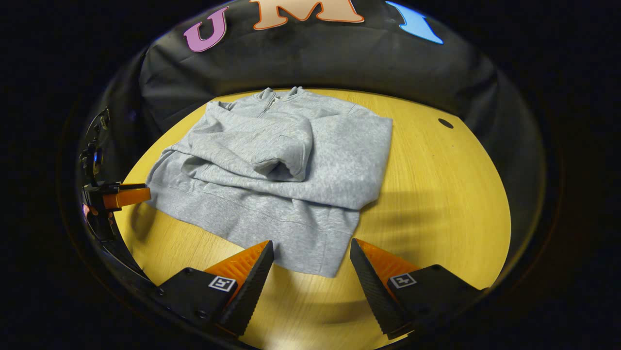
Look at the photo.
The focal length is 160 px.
Does the surface at x=320, y=181 lie beyond 70 millimetres of the camera? Reply YES or NO. YES
Give the depth of the surface at x=217, y=125 relative to the camera. Give it in mm. A rough figure will do. Spell it out. Two hundred eighty-one millimetres
please estimate depth for the surface at x=319, y=228
Give it in mm. A rough figure will do. Spell it out. One hundred sixty-two millimetres
What's the distance to the surface at x=248, y=264 from the camera position, in mm? A rough figure will do. Spell it out. Ninety-six millimetres
Which one is less deep in the scene, the surface at x=298, y=212 or the surface at x=187, y=174? The surface at x=298, y=212
What's the range from the camera to the surface at x=375, y=193, in mm? A rough figure will do. Spell it out. One hundred sixty-nine millimetres
